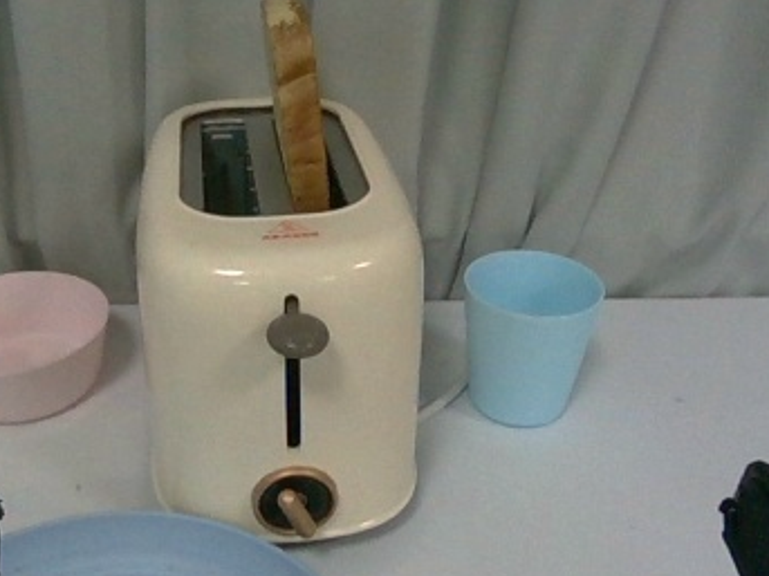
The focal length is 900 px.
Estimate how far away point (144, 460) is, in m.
0.502
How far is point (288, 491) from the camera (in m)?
0.409
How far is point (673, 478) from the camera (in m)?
0.481
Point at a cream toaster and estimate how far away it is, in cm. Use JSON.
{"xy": [279, 312], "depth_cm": 36.9}
